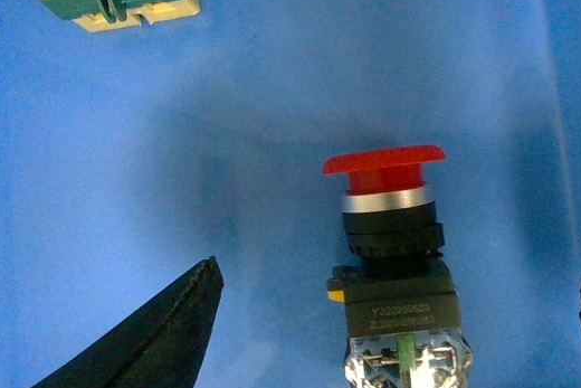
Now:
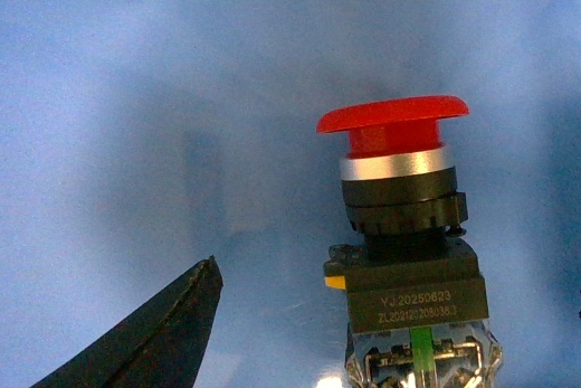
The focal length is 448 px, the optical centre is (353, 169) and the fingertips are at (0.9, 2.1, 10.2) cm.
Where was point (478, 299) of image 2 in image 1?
[452, 310]
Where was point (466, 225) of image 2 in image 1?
[443, 249]
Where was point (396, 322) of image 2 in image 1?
[384, 329]
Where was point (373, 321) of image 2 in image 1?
[366, 328]
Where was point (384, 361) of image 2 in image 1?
[376, 362]
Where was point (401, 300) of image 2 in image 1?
[389, 310]
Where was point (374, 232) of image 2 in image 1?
[367, 255]
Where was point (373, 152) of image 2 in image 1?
[368, 190]
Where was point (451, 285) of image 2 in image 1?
[430, 299]
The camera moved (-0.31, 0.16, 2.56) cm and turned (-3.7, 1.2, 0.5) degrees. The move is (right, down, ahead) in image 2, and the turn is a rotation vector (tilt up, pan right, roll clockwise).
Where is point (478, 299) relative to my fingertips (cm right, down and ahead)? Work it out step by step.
In image 1: (452, 310)
Lens distortion: small
Without the rotation = (452, 310) rotated by (3.7, -1.2, -0.5) degrees = (442, 277)
Parallax in x = 442 − 478 = -36 px
Pixels from centre = 442 − 353 = 89 px
Depth = (focal length × move right − pixels from centre × move ahead) ÷ parallax = (448 × (-0.31) − 89 × 2.56) ÷ (-36) = (-138.88 − 227.84) ÷ (-36) = -366.72 ÷ (-36) = 10.2 cm
Right of the camera = (x − centre x) × depth ÷ focal length = (478 − 353) × 10.2 ÷ 448 = 2.8 cm
Down from the camera = (y − centre y) × depth ÷ focal length = (299 − 169) × 10.2 ÷ 448 = 3.0 cm
Offset = (right, down, depth) − fingertips = (2.8, 3.0, 10.2) − (0.9, 2.1, 10.2) = (1.9, 0.9, 0.0) cm
Between the fingers? yes
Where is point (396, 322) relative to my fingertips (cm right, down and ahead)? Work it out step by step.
In image 1: (384, 329)
Lens distortion: small
Without the rotation = (384, 329) rotated by (3.7, -1.2, -0.5) degrees = (375, 297)
Parallax in y = 297 − 322 = -25 px
Pixels from centre = 297 − 169 = 128 px
Depth = (focal length × move down − pixels from centre × move ahead) ÷ parallax = (448 × 0.16 − 128 × 2.56) ÷ (-25) = (71.68 − 327.68) ÷ (-25) = -256 ÷ (-25) = 10.2 cm
Right of the camera = (x − centre x) × depth ÷ focal length = (396 − 353) × 10.2 ÷ 448 = 1.0 cm
Down from the camera = (y − centre y) × depth ÷ focal length = (322 − 169) × 10.2 ÷ 448 = 3.5 cm
Offset = (right, down, depth) − fingertips = (1.0, 3.5, 10.2) − (0.9, 2.1, 10.2) = (0.1, 1.4, 0.0) cm
Between the fingers? maybe
